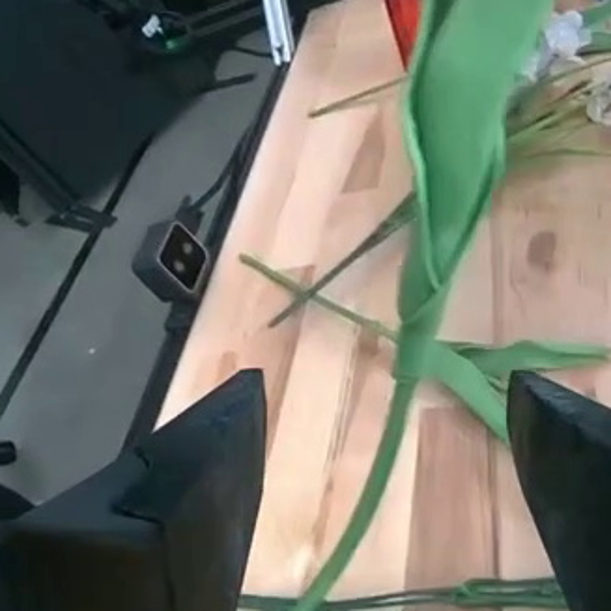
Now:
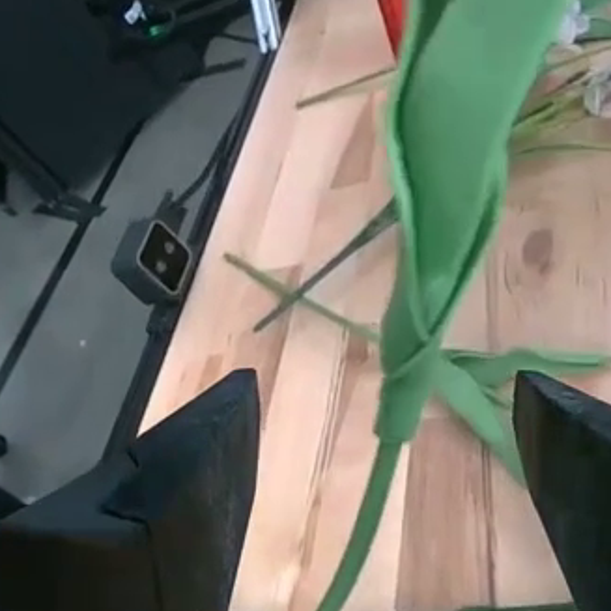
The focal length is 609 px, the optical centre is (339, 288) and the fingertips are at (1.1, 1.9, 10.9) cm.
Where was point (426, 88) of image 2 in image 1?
[444, 75]
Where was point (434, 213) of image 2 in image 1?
[450, 181]
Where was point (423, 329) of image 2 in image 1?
[434, 278]
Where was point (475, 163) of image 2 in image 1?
[478, 133]
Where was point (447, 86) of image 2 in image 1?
[462, 73]
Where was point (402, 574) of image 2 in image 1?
[411, 551]
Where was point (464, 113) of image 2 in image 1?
[476, 95]
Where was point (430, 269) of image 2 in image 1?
[441, 223]
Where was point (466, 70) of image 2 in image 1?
[471, 54]
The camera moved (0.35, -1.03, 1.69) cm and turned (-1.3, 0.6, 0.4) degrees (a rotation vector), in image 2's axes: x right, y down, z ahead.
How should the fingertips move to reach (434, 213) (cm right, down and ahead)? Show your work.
Same point in image 1: (450, 181)
Lens distortion: small
Corrected for the turn = (450, 181) rotated by (1.3, -0.6, -0.4) degrees = (443, 166)
Disparity in y = 166 - 213 = -47 px
Pixels from centre = 166 - 288 = -122 px
Depth = (focal length * move down - pixels from centre * move ahead) / disparity = (609 * (-1.03) - (-122) * 1.69) / (-47) = (-627.27 - (-206.18)) / (-47) = -421.09 / (-47) = 9.0 cm
Right of the camera = (x - centre x) * depth / focal length = (434 - 339) * 9.0 / 609 = 1.4 cm
Down from the camera = (y - centre y) * depth / focal length = (213 - 288) * 9.0 / 609 = -1.1 cm
From the fingertips = (right, down, depth) - fingertips = (1.4, -1.1, 9.0) - (1.1, 1.9, 10.9) = (0.3, -3.0, -1.9) cm
Would closing now pinch that exact spot? no
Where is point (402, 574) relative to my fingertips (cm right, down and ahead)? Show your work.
Same point in image 1: (411, 551)
Lens distortion: small
Corrected for the turn = (411, 551) rotated by (1.3, -0.6, -0.4) degrees = (406, 534)
Disparity in y = 534 - 574 = -40 px
Pixels from centre = 534 - 288 = 246 px
Depth = (focal length * move down - pixels from centre * move ahead) / disparity = (609 * (-1.03) - 246 * 1.69) / (-40) = (-627.27 - 415.74) / (-40) = -1043.01 / (-40) = 26.1 cm
Right of the camera = (x - centre x) * depth / focal length = (402 - 339) * 26.1 / 609 = 2.7 cm
Down from the camera = (y - centre y) * depth / focal length = (574 - 288) * 26.1 / 609 = 12.3 cm
From the fingertips = (right, down, depth) - fingertips = (2.7, 12.3, 26.1) - (1.1, 1.9, 10.9) = (1.6, 10.4, 15.2) cm
Would closing now pinch that exact spot? no
